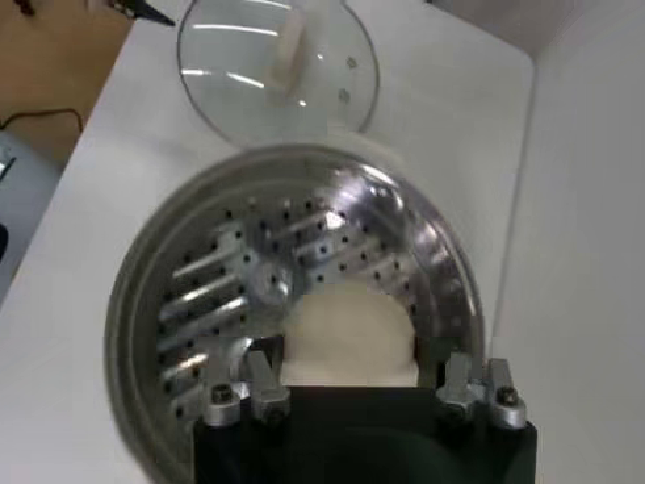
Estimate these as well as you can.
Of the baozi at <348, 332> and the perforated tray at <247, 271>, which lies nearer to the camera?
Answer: The baozi
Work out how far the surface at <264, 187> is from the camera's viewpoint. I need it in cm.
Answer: 40.4 centimetres
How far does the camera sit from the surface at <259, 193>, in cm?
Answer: 40.8 centimetres
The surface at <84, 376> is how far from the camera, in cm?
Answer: 47.2 centimetres
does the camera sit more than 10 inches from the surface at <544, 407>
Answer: Yes
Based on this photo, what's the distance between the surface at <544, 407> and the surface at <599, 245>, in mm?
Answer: 196 millimetres
